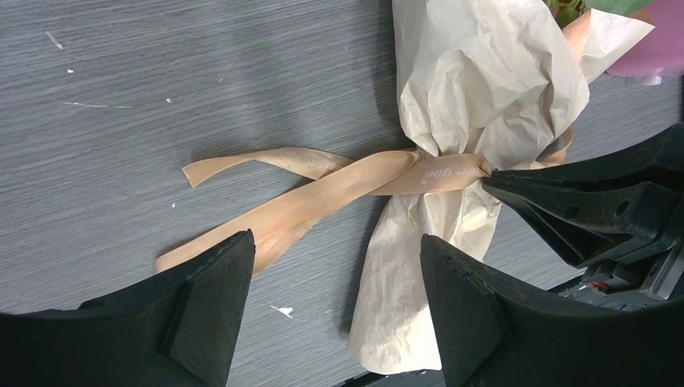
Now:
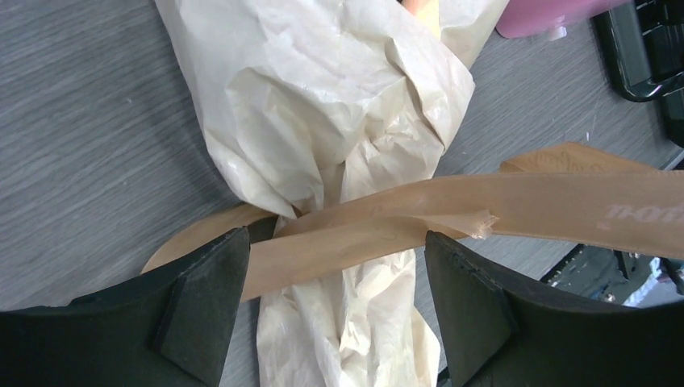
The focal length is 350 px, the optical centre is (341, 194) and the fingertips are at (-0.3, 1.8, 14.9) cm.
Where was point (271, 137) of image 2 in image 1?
[449, 98]
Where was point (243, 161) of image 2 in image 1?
[418, 110]
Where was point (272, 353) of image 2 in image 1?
[380, 253]
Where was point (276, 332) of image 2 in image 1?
[388, 239]
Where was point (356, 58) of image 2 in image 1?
[521, 61]
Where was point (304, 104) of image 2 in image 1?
[480, 82]
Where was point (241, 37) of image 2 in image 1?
[461, 30]
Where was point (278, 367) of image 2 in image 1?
[384, 263]
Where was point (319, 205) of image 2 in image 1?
[460, 152]
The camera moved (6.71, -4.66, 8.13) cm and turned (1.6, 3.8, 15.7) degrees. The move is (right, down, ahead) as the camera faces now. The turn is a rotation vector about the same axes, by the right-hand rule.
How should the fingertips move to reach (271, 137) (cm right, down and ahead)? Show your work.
Same point in image 1: (449, 98)
Lens distortion: small
Corrected for the turn = (449, 98) rotated by (-1.6, -3.8, -15.7) degrees = (396, 88)
Shift in x = 396 − 271 = 125 px
Pixels from centre = 396 − 341 = 55 px
Depth = (focal length × move right − pixels from centre × move ahead) ÷ shift = (350 × 6.71 − 55 × 8.13) ÷ 125 = (2348.5 − 447.15) ÷ 125 = 1901.35 ÷ 125 = 15.2 cm
Right of the camera = (x − centre x) × depth ÷ focal length = (271 − 341) × 15.2 ÷ 350 = -3.0 cm
Down from the camera = (y − centre y) × depth ÷ focal length = (137 − 194) × 15.2 ÷ 350 = -2.5 cm
Offset = (right, down, depth) − fingertips = (-3.0, -2.5, 15.2) − (-0.3, 1.8, 14.9) = (-2.7, -4.3, 0.3) cm
Is that point where the fingertips would close? no
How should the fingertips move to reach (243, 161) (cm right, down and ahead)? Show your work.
Same point in image 1: (418, 110)
Lens distortion: small
Corrected for the turn = (418, 110) rotated by (-1.6, -3.8, -15.7) degrees = (370, 107)
Shift in x = 370 − 243 = 127 px
Pixels from centre = 370 − 341 = 29 px
Depth = (focal length × move right − pixels from centre × move ahead) ÷ shift = (350 × 6.71 − 29 × 8.13) ÷ 127 = (2348.5 − 235.77) ÷ 127 = 2112.73 ÷ 127 = 16.6 cm
Right of the camera = (x − centre x) × depth ÷ focal length = (243 − 341) × 16.6 ÷ 350 = -4.6 cm
Down from the camera = (y − centre y) × depth ÷ focal length = (161 − 194) × 16.6 ÷ 350 = -1.6 cm
Offset = (right, down, depth) − fingertips = (-4.6, -1.6, 16.6) − (-0.3, 1.8, 14.9) = (-4.3, -3.4, 1.7) cm
Is that point where the fingertips would close? no
